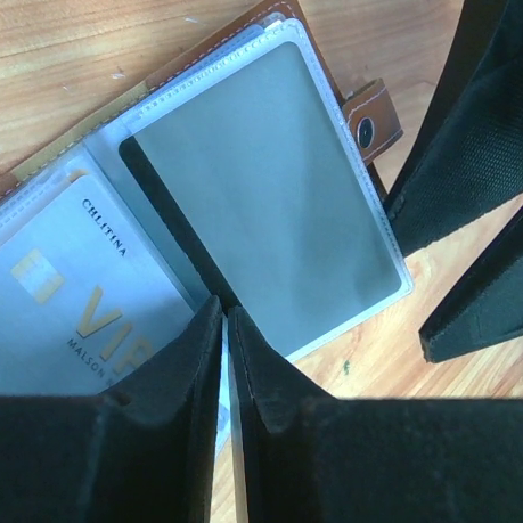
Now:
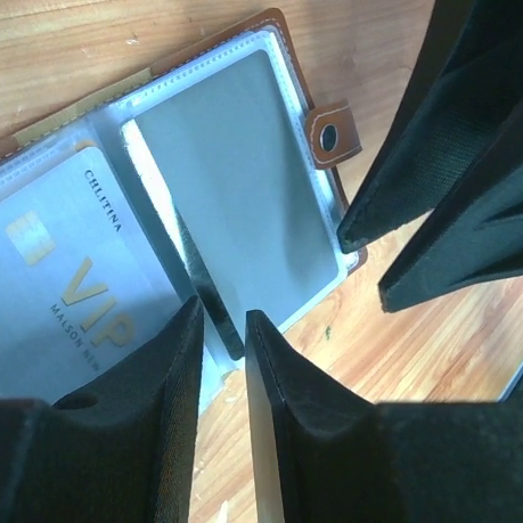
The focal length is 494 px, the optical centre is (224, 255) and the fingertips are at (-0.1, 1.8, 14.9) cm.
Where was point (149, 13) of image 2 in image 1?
[136, 45]
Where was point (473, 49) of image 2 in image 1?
[506, 53]
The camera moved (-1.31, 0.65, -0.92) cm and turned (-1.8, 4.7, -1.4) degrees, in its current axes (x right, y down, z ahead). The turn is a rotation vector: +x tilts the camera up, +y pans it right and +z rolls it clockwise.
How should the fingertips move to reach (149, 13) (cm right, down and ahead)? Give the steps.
In image 1: (136, 45)
Lens distortion: small
Corrected for the turn = (136, 45) rotated by (1.8, -4.7, 1.4) degrees = (97, 20)
Parallax in x = 97 − 149 = -52 px
Pixels from centre = 97 − 224 = -127 px
Depth = (focal length × move right − pixels from centre × move ahead) / parallax = (494 × (-1.31) − (-127) × (-0.92)) / (-52) = (-647.14 − 116.84) / (-52) = -763.98 / (-52) = 14.7 cm
Right of the camera = (x − centre x) × depth / focal length = (149 − 224) × 14.7 / 494 = -2.2 cm
Down from the camera = (y − centre y) × depth / focal length = (13 − 255) × 14.7 / 494 = -7.2 cm
Offset = (right, down, depth) − fingertips = (-2.2, -7.2, 14.7) − (-0.1, 1.8, 14.9) = (-2.1, -9.0, -0.2) cm
Would closing now pinch that exact spot? no
